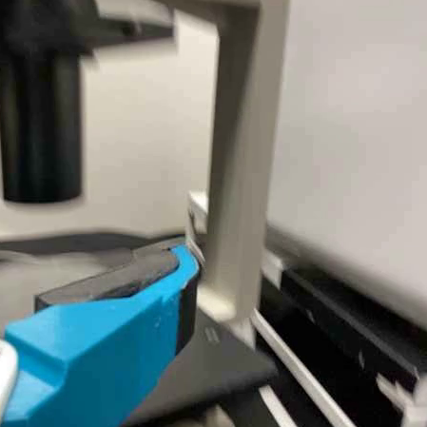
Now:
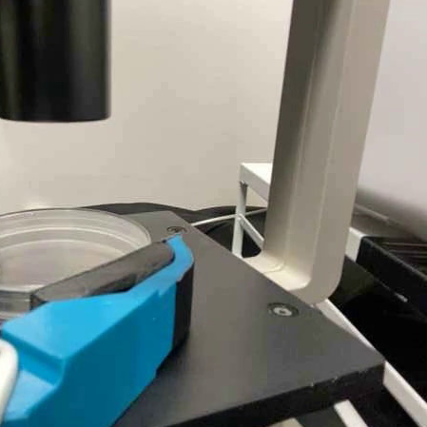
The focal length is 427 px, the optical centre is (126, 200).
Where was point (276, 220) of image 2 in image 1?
[209, 258]
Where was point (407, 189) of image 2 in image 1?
[313, 232]
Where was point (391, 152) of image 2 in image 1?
[303, 201]
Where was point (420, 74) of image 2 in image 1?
[322, 143]
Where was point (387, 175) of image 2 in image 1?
[300, 219]
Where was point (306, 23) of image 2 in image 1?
[226, 117]
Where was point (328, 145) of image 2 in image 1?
[242, 206]
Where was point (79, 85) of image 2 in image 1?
[62, 174]
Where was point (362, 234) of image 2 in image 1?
[285, 265]
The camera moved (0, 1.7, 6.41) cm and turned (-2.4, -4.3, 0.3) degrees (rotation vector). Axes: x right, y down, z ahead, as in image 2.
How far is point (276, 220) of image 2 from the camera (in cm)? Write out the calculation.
Match in image 1: (209, 258)
Lens distortion: small
Without the rotation = (209, 258) rotated by (2.4, 4.3, -0.3) degrees = (243, 240)
Disparity in x = 243 - 276 = -33 px
Pixels from centre = 243 - 126 = 117 px
Depth = (focal length * move right - pixels from centre * move ahead) / disparity = (427 * 0 - 117 * 6.41) / (-33) = (0 - 749.97) / (-33) = -749.97 / (-33) = 22.7 cm
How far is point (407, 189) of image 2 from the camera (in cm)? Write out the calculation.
Match in image 1: (313, 232)
Lens distortion: small
Without the rotation = (313, 232) rotated by (2.4, 4.3, -0.3) degrees = (352, 214)
Disparity in x = 352 - 407 = -55 px
Pixels from centre = 352 - 126 = 226 px
Depth = (focal length * move right - pixels from centre * move ahead) / disparity = (427 * 0 - 226 * 6.41) / (-55) = (0 - 1448.66) / (-55) = -1448.66 / (-55) = 26.3 cm
